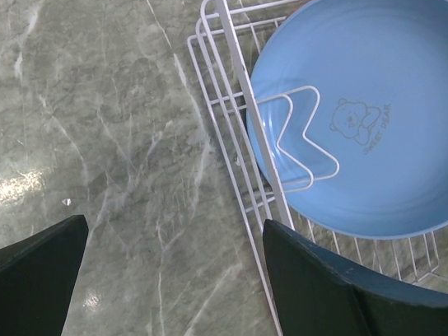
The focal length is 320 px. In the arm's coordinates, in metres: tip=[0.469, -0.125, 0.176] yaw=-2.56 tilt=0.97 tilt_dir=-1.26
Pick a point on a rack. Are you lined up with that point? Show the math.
Rack: at (240, 18)
Going straight down, the gripper lands at: (118, 212)
Gap right in the picture ~ 0.121 m
Gap up in the picture ~ 0.206 m
Picture right, in the arm's axes = (cos(yaw), sin(yaw)) = (cos(-2.56), sin(-2.56)) = (-0.836, -0.549)
Picture up, in the arm's axes = (-sin(yaw), cos(yaw)) = (0.549, -0.836)
Move = gap right * picture right + gap up * picture up = 0.121 * (-0.836, -0.549) + 0.206 * (0.549, -0.836) = (0.012, -0.239) m
Target = tip + move = (0.469, -0.125) + (0.012, -0.239) = (0.481, -0.364) m
Length of the move = sqrt(0.012**2 + (-0.239)**2) = 0.239 m
Lined up (within 0.02 m)? 0.239 >= 0.02, so no
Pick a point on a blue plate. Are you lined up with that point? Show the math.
Blue plate: at (371, 47)
Going straight down, the gripper lands at: (118, 212)
Gap right in the picture ~ 0.165 m
Gap up in the picture ~ 0.129 m
Picture right, in the arm's axes = (cos(yaw), sin(yaw)) = (cos(-2.56), sin(-2.56)) = (-0.836, -0.549)
Picture up, in the arm's axes = (-sin(yaw), cos(yaw)) = (0.549, -0.836)
Move = gap right * picture right + gap up * picture up = 0.165 * (-0.836, -0.549) + 0.129 * (0.549, -0.836) = (-0.067, -0.198) m
Target = tip + move = (0.469, -0.125) + (-0.067, -0.198) = (0.402, -0.323) m
Length of the move = sqrt((-0.067)**2 + (-0.198)**2) = 0.209 m
Lined up (within 0.02 m)? 0.209 >= 0.02, so no
